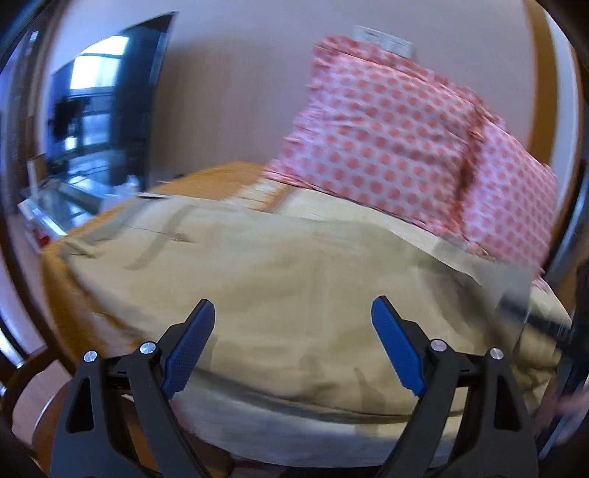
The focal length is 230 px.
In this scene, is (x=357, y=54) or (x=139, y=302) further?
(x=357, y=54)

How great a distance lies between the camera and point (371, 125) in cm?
45.4

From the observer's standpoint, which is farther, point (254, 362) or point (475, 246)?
point (475, 246)

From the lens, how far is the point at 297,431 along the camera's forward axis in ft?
0.331

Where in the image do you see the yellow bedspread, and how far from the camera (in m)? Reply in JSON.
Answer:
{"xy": [294, 430], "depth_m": 0.101}

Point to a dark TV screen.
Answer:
(107,110)

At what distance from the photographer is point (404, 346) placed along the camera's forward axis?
7.4cm

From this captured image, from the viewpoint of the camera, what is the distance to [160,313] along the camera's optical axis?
13.6 cm

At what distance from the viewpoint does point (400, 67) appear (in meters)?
0.433

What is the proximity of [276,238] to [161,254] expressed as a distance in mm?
130

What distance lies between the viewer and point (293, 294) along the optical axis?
195mm

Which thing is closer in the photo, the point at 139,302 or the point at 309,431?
the point at 309,431

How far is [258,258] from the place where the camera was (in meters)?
0.222

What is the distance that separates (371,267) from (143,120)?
74.2cm

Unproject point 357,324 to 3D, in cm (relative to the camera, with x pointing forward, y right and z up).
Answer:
(18.3, 5.5, -7.4)

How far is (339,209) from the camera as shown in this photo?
0.433 meters

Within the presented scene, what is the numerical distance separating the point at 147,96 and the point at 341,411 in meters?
0.818

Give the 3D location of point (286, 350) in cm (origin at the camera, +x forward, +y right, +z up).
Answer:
(13.9, -0.5, -7.5)

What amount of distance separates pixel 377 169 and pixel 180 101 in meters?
0.699
